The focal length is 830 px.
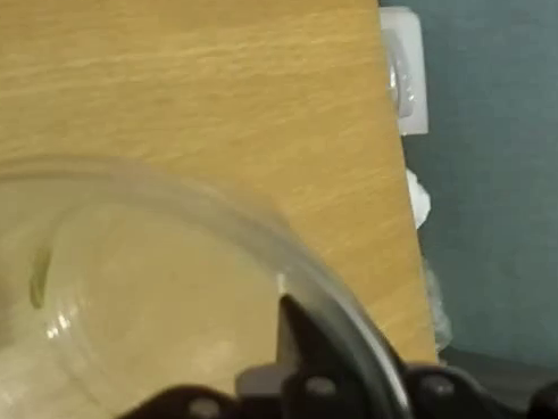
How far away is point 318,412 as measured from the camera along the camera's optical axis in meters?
0.119

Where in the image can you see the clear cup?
[50, 346]

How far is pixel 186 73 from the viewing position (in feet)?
0.919

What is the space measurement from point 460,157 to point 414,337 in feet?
1.736

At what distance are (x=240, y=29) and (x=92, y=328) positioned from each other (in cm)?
13.4

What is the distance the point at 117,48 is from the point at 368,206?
0.158 m

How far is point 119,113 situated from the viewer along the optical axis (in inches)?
9.96

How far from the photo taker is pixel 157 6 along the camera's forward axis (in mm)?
270

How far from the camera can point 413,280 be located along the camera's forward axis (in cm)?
40.5

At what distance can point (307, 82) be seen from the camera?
34.1 centimetres

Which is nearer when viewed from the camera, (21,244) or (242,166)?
(21,244)

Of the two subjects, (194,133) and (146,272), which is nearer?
(146,272)

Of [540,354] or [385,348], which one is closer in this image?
[385,348]

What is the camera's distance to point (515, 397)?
3.182 feet

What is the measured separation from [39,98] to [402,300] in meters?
0.221

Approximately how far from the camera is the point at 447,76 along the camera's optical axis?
0.888 meters

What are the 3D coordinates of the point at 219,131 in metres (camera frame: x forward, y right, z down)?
(0.293, -0.021, -0.027)

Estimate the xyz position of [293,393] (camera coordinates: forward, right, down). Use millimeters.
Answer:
(125, 2, 27)
